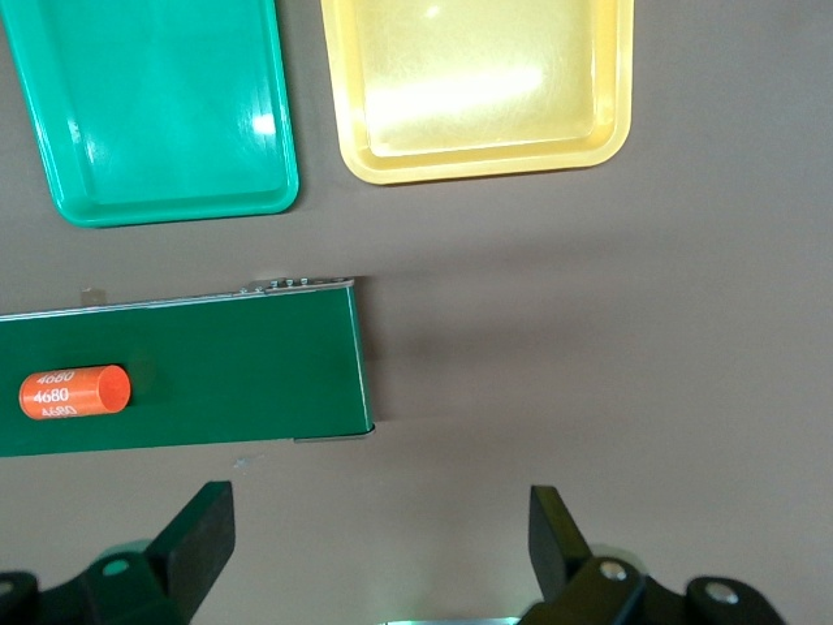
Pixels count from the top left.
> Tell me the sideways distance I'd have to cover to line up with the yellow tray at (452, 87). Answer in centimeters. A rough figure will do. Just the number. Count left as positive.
-4
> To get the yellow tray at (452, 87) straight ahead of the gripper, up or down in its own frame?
up
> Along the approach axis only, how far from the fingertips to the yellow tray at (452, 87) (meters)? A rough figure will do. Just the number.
0.34
